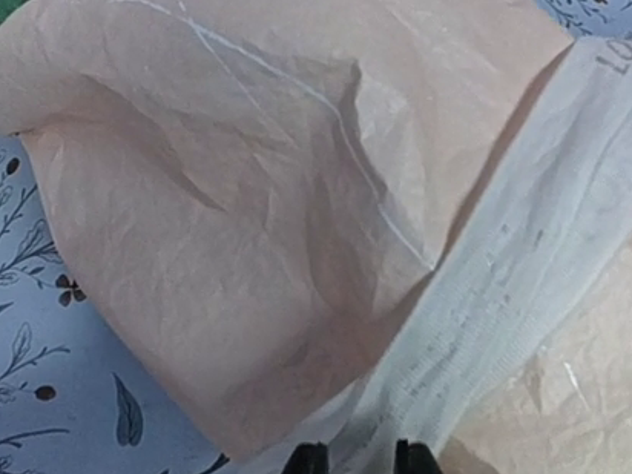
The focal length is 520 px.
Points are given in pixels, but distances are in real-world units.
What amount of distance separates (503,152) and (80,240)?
126mm

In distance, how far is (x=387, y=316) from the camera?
10.5cm

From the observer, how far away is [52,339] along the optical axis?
0.596ft

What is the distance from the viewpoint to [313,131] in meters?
0.107

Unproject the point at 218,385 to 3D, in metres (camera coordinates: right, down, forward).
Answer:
(-0.026, 0.040, 0.135)

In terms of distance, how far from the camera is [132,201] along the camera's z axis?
14.5cm

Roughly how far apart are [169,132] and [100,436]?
0.119 meters

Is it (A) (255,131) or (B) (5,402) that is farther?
(B) (5,402)

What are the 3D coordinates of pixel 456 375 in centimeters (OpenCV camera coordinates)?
(2.7, 2.8, 9.9)

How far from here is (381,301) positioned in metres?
0.105

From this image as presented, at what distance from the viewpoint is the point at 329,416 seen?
0.342 ft

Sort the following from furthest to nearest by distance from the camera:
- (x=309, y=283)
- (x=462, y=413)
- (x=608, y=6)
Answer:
(x=608, y=6) > (x=309, y=283) > (x=462, y=413)

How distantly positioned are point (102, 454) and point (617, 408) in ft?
0.545

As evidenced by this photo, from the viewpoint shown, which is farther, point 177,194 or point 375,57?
point 177,194

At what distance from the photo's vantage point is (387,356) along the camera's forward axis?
0.326ft

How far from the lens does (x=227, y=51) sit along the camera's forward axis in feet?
0.347

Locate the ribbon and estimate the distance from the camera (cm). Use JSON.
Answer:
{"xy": [534, 253], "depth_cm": 10.1}

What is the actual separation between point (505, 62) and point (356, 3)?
0.038 meters
